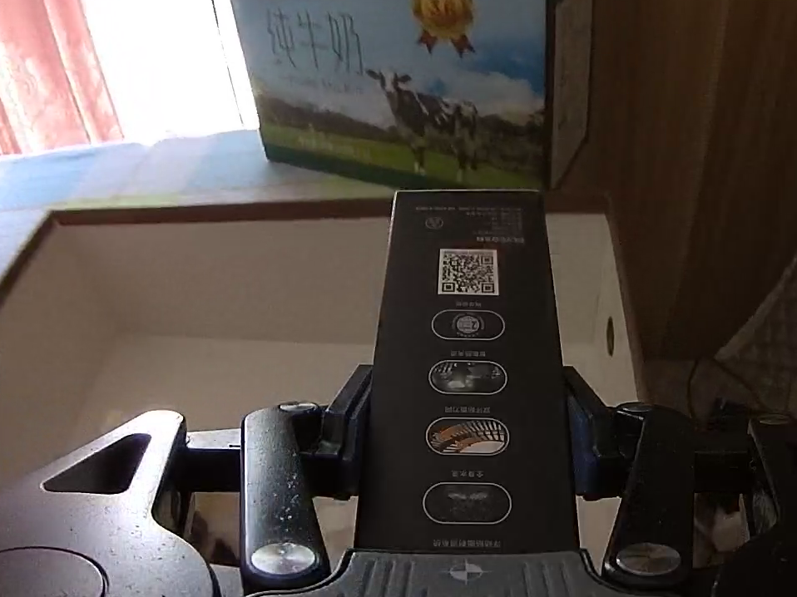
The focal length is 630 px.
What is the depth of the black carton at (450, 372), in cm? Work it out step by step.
True size ≈ 3.6 cm
Opposite edges: (373, 372), (561, 372)
Size in pixels = 561 − 373 = 188 px
Depth = focal length × true size / size in pixels = 630 × 3.6 / 188 = 12.1 cm
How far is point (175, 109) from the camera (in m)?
1.68
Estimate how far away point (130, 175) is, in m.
0.58
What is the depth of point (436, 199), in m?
0.15
